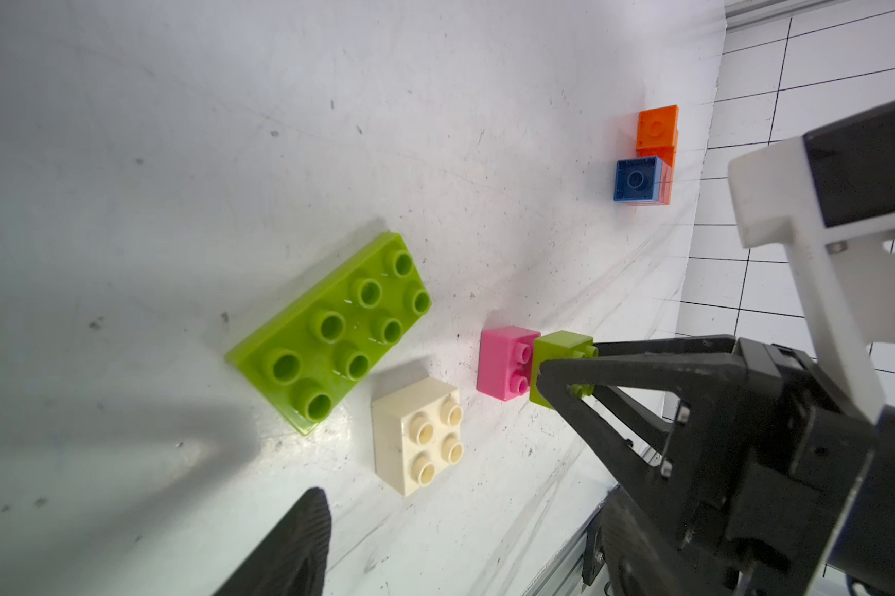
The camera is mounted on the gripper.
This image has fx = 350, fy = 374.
Input: Sweeping the lime green brick at column 306, row 356 away from the pink brick at column 506, row 343 means moving it which way in the image, left or right?
Output: left
Input: Would the lime green brick at column 306, row 356 mostly fit inside a crop of the image's left half?
Output: yes
Input: Which direction should the pink brick at column 506, row 343 be pushed, away from the camera or toward the camera, so it ends up the same distance from the lens as the lime green brick at column 306, row 356?
Output: toward the camera
